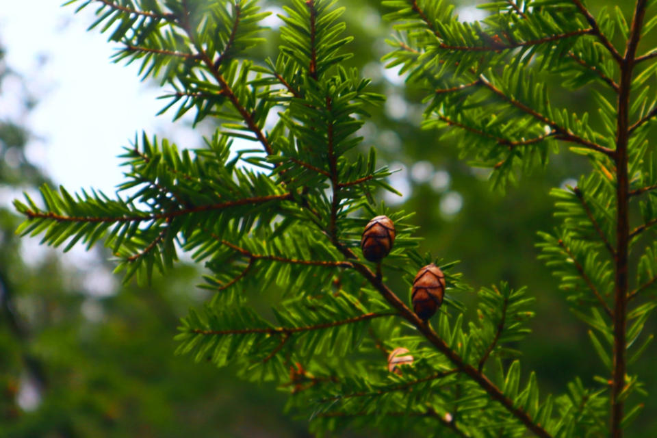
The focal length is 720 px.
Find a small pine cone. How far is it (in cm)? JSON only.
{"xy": [428, 291], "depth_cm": 22.8}
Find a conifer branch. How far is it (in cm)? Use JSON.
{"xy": [158, 215], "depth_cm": 23.6}
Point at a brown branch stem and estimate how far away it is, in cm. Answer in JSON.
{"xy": [548, 122], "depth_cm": 27.7}
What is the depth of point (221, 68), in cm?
25.4
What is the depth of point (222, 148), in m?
0.260
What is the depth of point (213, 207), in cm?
23.9
